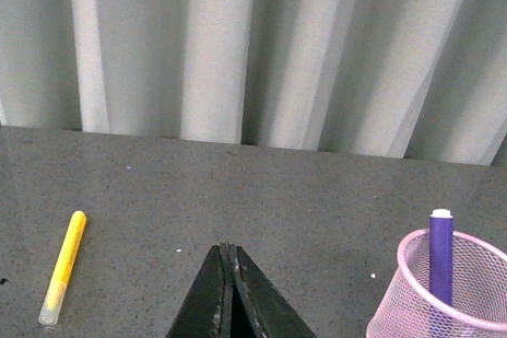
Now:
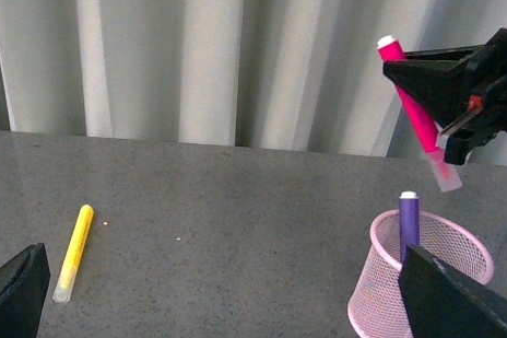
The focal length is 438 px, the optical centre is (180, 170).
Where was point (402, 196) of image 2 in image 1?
[434, 213]
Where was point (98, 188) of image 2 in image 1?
[93, 191]
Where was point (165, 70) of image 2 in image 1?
[167, 62]
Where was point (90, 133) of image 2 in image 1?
[85, 129]
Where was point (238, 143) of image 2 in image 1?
[245, 141]
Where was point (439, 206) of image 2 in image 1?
[463, 215]
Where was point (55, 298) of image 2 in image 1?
[40, 319]
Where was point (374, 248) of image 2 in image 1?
[400, 273]
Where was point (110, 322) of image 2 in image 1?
out of view
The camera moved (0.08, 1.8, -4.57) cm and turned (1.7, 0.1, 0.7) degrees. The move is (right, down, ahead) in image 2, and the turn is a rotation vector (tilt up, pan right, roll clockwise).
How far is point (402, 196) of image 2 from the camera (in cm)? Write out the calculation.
In image 1: (434, 213)
Lens distortion: small
Without the rotation = (434, 213) rotated by (-1.7, -0.1, -0.7) degrees = (434, 223)
Disparity in x = 434 - 402 = 32 px
Pixels from centre = 434 - 180 = 254 px
Depth = (focal length × move right - pixels from centre × move ahead) / disparity = (438 × 0.08 - 254 × (-4.57)) / 32 = (35.04 - (-1160.78)) / 32 = 1195.82 / 32 = 37.4 cm
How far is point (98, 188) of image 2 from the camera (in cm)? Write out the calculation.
In image 1: (93, 191)
Lens distortion: small
Without the rotation = (93, 191) rotated by (-1.7, -0.1, -0.7) degrees = (92, 205)
Disparity in y = 205 - 188 = 17 px
Pixels from centre = 205 - 170 = 35 px
Depth = (focal length × move down - pixels from centre × move ahead) / disparity = (438 × 1.8 - 35 × (-4.57)) / 17 = (788.4 - (-159.95)) / 17 = 948.35 / 17 = 55.8 cm
